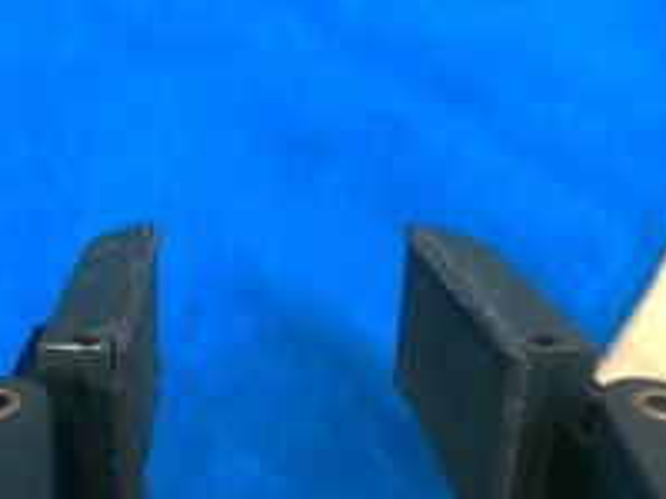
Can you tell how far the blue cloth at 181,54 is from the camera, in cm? 15.3 centimeters.
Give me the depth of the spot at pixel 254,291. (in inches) Estimated at 5.2 inches.
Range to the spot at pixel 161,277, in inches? I'd say 5.1 inches.
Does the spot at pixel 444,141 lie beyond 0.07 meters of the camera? Yes
